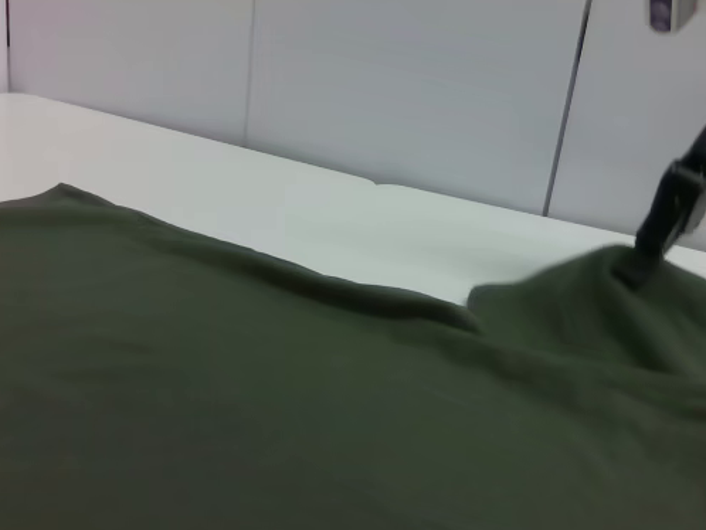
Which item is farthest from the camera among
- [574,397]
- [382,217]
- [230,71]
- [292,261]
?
[230,71]

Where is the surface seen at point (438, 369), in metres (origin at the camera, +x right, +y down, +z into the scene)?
(0.052, 0.063, 0.521)

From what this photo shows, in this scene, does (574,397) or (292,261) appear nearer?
(574,397)

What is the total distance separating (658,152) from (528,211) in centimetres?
14.0

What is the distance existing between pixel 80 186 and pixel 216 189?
132 mm

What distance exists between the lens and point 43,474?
0.375 metres

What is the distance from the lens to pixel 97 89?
3.783 feet

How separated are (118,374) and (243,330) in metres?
0.096

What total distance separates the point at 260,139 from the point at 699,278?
0.561 m

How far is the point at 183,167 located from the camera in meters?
0.933

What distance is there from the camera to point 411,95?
95.2 cm

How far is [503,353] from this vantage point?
1.761ft

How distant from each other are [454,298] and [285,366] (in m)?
0.189

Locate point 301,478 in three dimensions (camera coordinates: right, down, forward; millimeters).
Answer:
(-24, 98, 396)

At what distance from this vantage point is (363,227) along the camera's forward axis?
0.796 meters

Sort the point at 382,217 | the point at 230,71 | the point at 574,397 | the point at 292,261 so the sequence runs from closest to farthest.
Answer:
the point at 574,397, the point at 292,261, the point at 382,217, the point at 230,71

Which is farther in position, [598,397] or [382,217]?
[382,217]

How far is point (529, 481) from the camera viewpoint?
0.417 meters

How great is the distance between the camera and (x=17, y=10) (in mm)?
1167

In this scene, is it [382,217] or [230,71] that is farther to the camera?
[230,71]

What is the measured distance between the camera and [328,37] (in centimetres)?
98.1

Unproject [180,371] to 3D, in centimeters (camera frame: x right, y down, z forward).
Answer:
(-9.6, 6.0, 48.0)

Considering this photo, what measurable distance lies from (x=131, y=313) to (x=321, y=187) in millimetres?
409
